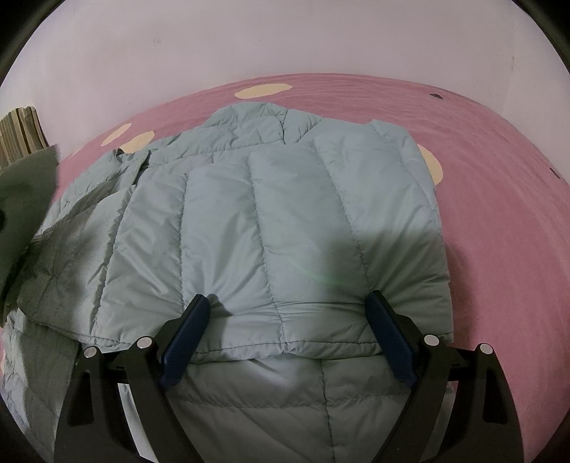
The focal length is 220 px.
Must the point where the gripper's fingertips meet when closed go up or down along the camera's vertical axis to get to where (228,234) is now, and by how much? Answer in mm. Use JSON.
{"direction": "up", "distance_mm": 39}

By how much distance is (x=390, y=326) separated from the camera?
76 mm

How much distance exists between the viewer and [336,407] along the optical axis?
73mm

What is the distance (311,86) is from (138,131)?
39.1 centimetres

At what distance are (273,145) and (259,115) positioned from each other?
0.07m

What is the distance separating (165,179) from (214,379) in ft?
0.51

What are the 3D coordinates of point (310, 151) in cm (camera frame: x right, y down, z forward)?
(1.9, -6.7, 16.1)

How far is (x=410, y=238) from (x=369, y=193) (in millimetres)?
38

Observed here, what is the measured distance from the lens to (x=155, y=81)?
40.6cm

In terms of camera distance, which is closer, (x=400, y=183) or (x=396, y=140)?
(x=400, y=183)

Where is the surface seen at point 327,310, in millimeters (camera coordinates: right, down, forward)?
(19, 33, 95)

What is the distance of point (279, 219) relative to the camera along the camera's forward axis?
0.12 metres

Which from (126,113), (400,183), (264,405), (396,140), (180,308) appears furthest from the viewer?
(126,113)

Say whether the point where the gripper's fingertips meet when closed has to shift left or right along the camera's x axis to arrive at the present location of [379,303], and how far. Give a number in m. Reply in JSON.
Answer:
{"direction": "right", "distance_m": 0.040}

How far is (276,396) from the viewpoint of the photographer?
0.08 m

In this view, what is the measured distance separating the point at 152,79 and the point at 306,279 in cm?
66.4

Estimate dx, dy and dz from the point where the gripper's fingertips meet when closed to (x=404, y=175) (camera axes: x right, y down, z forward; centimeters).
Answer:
(8.0, -7.9, 0.1)

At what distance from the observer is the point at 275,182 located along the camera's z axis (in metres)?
0.14

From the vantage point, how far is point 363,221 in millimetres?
119

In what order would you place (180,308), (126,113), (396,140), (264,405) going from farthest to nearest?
(126,113), (396,140), (180,308), (264,405)

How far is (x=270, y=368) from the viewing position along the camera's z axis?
8.5 cm

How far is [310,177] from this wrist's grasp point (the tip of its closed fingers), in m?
0.08

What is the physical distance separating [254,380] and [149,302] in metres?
0.07

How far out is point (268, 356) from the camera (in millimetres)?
88

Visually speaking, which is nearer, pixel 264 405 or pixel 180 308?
pixel 264 405

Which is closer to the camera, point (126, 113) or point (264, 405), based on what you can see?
point (264, 405)

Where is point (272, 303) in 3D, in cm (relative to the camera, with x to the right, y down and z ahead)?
(-0.7, 3.1, 10.0)
